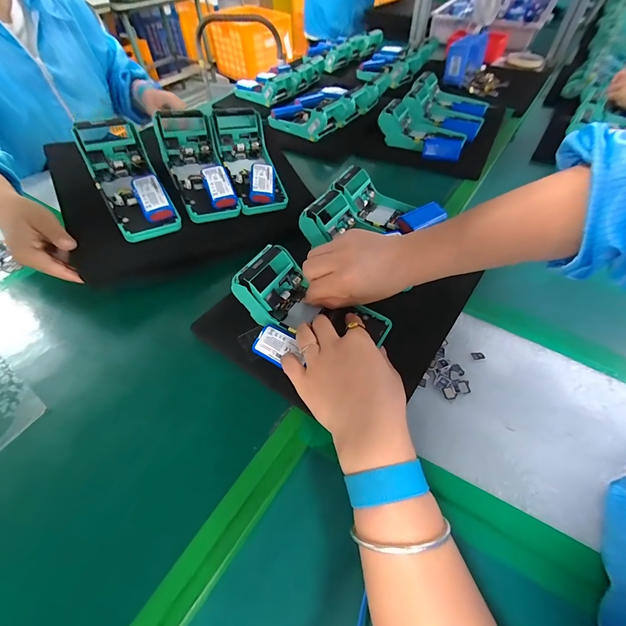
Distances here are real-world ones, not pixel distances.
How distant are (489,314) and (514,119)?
0.65 m

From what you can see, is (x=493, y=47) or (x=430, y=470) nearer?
(x=430, y=470)

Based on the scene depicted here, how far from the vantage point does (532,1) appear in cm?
132.6

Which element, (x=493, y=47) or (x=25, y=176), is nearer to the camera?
(x=25, y=176)

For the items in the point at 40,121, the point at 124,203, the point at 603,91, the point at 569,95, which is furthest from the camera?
the point at 569,95

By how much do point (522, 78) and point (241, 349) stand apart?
1.17 m

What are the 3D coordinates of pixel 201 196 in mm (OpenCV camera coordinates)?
(-159, -164, 450)

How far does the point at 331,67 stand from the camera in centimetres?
106.5

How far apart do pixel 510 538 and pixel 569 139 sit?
345 mm

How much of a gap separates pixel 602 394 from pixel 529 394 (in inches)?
2.93

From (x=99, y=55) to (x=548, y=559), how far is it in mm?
1124

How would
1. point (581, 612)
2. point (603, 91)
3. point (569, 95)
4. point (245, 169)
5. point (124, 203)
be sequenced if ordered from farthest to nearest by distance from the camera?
point (569, 95)
point (603, 91)
point (245, 169)
point (124, 203)
point (581, 612)

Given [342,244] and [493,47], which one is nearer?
[342,244]

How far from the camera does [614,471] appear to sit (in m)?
0.28

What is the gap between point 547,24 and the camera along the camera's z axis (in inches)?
57.60

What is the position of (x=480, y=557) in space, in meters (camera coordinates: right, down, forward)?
(0.136, 0.199, 0.252)

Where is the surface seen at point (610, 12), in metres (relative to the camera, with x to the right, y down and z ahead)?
(1.222, -1.238, 1.332)

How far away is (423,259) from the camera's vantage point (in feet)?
1.03

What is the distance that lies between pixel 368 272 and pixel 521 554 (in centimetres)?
26.9

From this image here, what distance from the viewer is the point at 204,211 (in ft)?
1.45

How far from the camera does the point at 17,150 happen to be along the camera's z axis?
2.004 ft

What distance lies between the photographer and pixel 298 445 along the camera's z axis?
0.30 m

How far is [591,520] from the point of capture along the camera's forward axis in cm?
25.7
